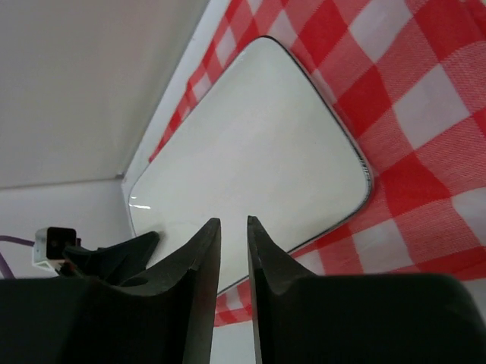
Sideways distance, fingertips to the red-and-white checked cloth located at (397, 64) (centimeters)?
About 8.3 cm to the right, I think.

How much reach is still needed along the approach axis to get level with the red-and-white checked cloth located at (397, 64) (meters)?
0.062 m forward.

